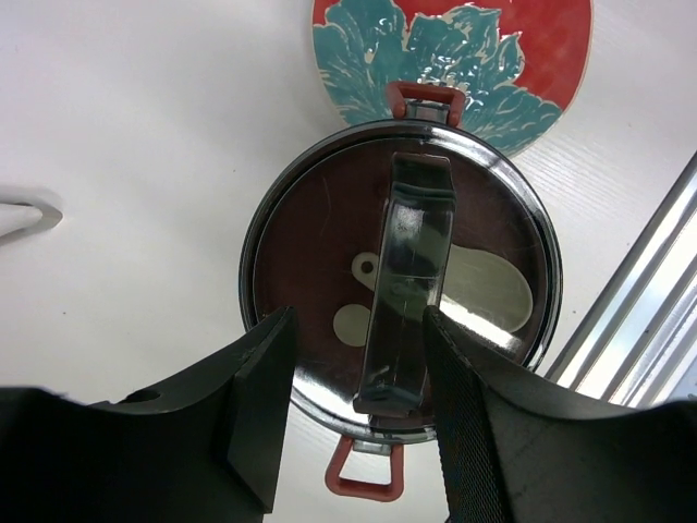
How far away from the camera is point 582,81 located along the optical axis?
321mm

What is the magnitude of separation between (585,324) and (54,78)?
49.8 cm

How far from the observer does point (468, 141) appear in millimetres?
179

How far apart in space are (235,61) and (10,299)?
288mm

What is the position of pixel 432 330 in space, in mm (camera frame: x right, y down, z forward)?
(24, 21, 129)

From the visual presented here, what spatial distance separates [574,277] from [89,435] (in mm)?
384

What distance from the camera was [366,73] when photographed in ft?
1.11

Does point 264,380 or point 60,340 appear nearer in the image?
point 264,380

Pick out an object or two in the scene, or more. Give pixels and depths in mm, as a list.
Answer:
- bar handle (408, 272): 149 mm

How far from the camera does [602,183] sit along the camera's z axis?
354mm

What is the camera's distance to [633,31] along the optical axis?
1.125 feet

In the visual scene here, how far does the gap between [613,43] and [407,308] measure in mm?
336

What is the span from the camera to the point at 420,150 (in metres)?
0.18

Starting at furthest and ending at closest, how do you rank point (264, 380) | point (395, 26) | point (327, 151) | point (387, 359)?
point (395, 26) > point (327, 151) > point (387, 359) > point (264, 380)

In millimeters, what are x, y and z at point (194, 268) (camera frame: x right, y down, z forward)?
(-138, 5, 367)

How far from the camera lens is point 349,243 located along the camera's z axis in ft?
0.65

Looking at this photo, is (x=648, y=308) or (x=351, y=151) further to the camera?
(x=648, y=308)

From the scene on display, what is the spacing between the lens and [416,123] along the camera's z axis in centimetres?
17.8
